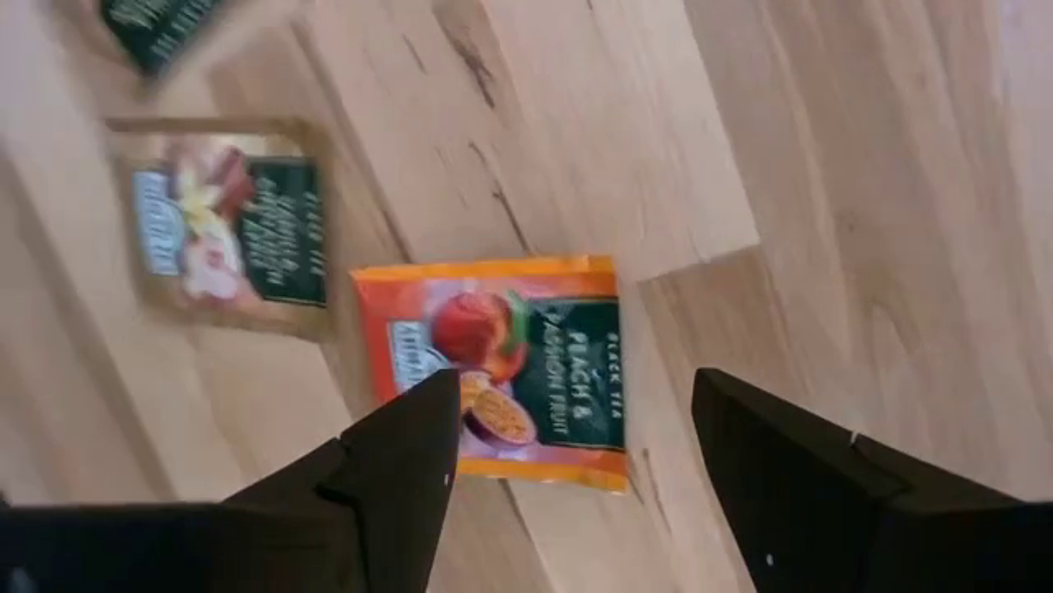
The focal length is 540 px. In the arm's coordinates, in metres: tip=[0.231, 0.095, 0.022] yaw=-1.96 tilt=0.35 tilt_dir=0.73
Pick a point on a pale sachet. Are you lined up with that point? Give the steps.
Pale sachet: at (231, 223)
Where the gripper would land: (614, 346)
Offset right in the image ~ -0.116 m
Offset up in the image ~ 0.029 m
Image right, in the arm's axes = (cos(yaw), sin(yaw)) = (cos(-1.96), sin(-1.96)) = (-0.379, -0.925)
Image up, in the arm's axes = (-sin(yaw), cos(yaw)) = (0.925, -0.379)
Move = offset right * image right + offset up * image up = -0.116 * (-0.379, -0.925) + 0.029 * (0.925, -0.379) = (0.071, 0.096) m
Goal = tip + move = (0.231, 0.095) + (0.071, 0.096) = (0.302, 0.191) m
Distance to move = sqrt(0.071**2 + 0.096**2) = 0.119 m
Lined up (within 0.02 m)? 0.119 >= 0.02, so no
